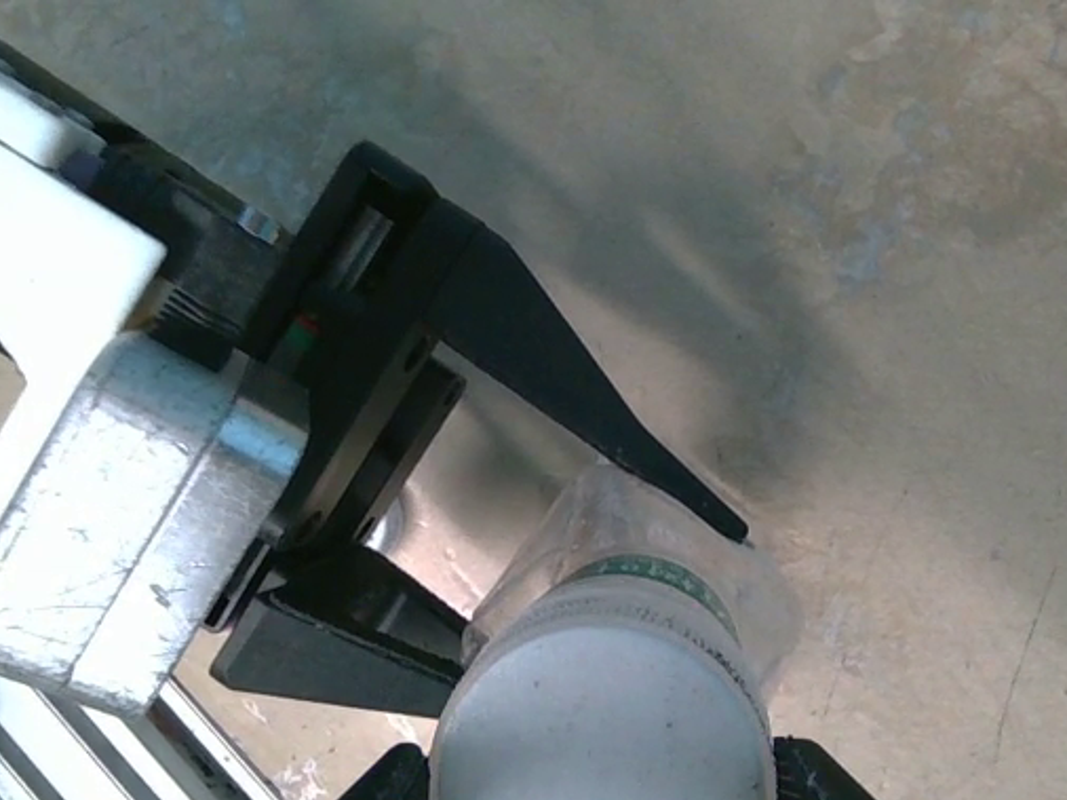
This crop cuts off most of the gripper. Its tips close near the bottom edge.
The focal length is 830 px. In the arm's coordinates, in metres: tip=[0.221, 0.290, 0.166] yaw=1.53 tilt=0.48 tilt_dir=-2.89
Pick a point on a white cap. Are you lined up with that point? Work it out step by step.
White cap: at (602, 792)
Going straight down, the gripper lands at: (603, 783)
Gap right in the image ~ 0.001 m
Gap up in the image ~ 0.002 m
Image right, in the arm's axes = (cos(yaw), sin(yaw)) = (cos(1.53), sin(1.53)) = (0.041, 0.999)
Image up, in the arm's axes = (-sin(yaw), cos(yaw)) = (-0.999, 0.041)
Move = gap right * image right + gap up * image up = 0.001 * (0.041, 0.999) + 0.002 * (-0.999, 0.041) = (-0.002, 0.001) m
Goal = tip + move = (0.221, 0.290) + (-0.002, 0.001) = (0.219, 0.291) m
Distance to move = sqrt((-0.002)**2 + 0.001**2) = 0.002 m
Lined up (within 0.02 m)? 0.002 < 0.02, so yes
